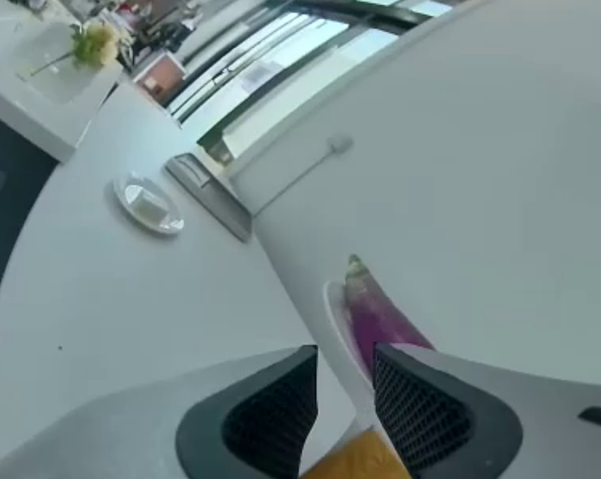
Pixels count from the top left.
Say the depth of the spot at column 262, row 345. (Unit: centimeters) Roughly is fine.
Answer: 44 cm
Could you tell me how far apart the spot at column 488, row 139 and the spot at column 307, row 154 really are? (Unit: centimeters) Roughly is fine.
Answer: 81 cm
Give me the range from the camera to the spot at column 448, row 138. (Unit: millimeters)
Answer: 843 mm
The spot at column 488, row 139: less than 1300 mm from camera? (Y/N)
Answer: Y
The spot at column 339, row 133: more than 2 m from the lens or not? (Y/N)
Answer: N
